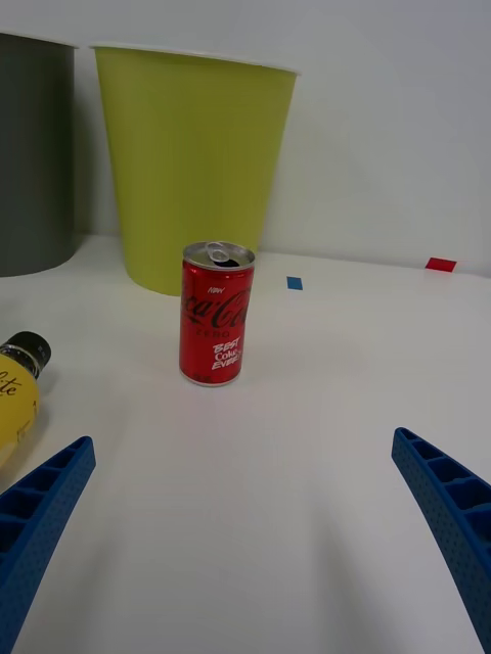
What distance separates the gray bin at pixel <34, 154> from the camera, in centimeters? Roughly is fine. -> 40 cm.
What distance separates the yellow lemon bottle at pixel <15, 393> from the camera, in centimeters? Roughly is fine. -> 22 cm.
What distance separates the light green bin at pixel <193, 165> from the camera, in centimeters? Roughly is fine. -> 37 cm.
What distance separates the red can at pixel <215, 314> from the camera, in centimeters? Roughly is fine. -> 29 cm.
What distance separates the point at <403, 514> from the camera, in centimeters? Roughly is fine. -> 24 cm.
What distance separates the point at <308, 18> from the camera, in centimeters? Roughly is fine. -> 45 cm.
